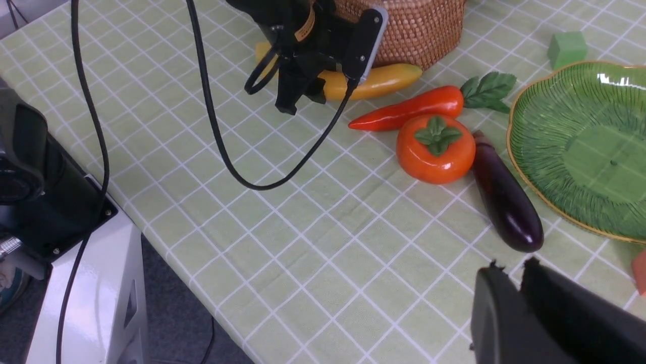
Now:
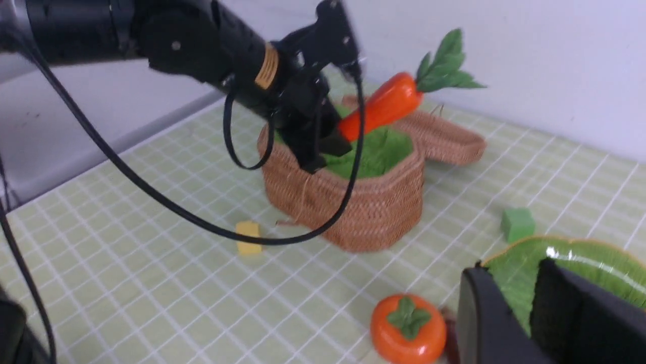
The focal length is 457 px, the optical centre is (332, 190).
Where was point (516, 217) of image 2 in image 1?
[566, 41]
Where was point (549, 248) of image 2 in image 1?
[599, 75]
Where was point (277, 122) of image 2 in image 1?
moved
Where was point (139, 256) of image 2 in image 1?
[157, 75]
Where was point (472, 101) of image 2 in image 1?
out of view
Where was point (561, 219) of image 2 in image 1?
[617, 45]
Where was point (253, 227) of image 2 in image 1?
hidden
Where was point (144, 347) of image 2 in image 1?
[172, 160]
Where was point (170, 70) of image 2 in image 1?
moved
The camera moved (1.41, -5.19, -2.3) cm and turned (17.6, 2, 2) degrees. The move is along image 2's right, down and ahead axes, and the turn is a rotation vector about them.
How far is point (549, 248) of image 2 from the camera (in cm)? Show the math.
Match in image 1: (599, 75)
Lens distortion: small
Without the rotation = (599, 75) rotated by (-17.6, -2, -2) degrees = (569, 210)
Shift in y = 210 - 248 = -38 px
Pixels from centre = 210 - 190 = 20 px
Depth = (focal length × move down - pixels from centre × move ahead) / shift = (457 × (-5.19) - 20 × (-2.3)) / (-38) = (-2371.83 - (-46)) / (-38) = -2325.83 / (-38) = 61.2 cm
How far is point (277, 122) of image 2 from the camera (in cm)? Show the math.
Match in image 1: it moved, so can't triangulate
Depth by eye ≈ 43.5 cm
